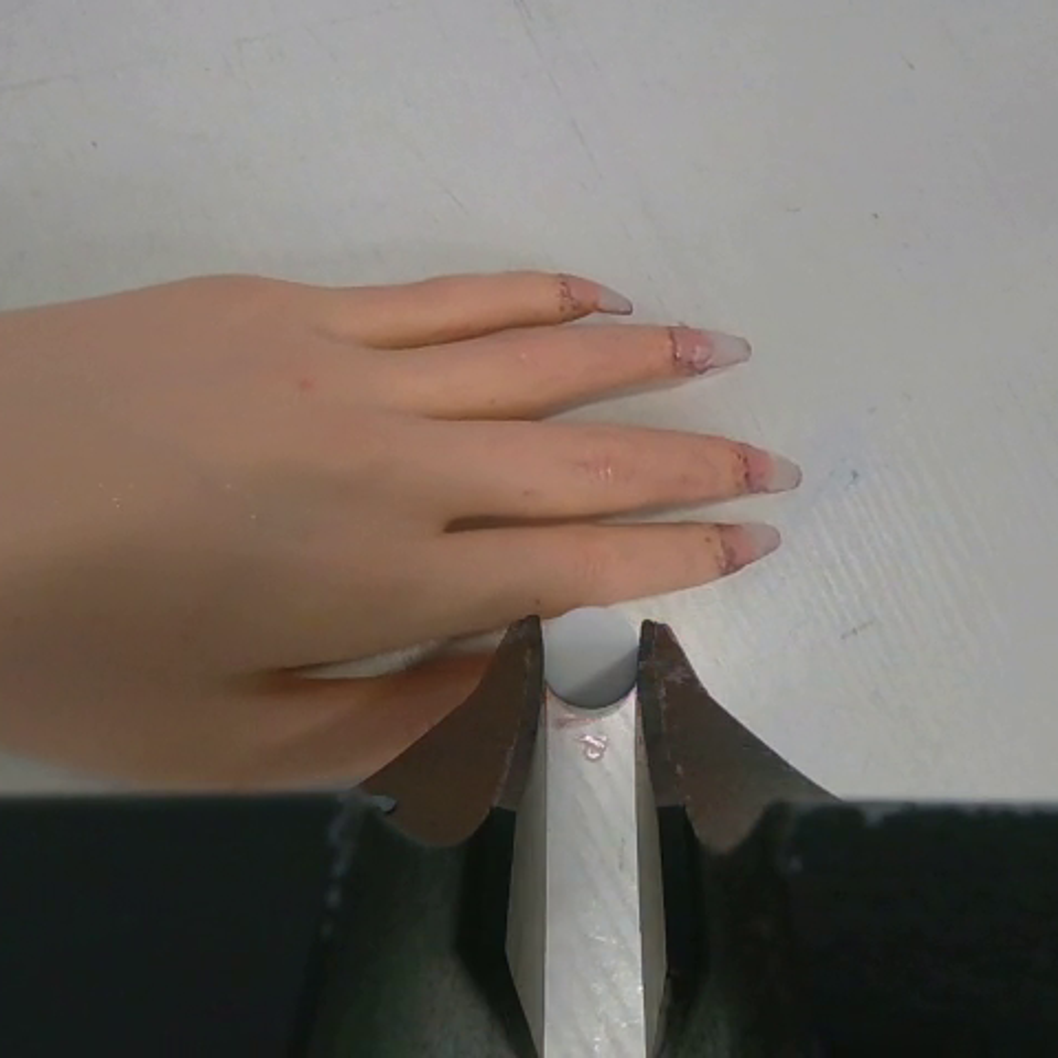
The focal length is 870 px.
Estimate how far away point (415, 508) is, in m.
0.146
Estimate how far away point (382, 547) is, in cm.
14.3
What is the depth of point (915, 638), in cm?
20.3
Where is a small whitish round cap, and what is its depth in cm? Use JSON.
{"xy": [589, 644], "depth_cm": 12.8}
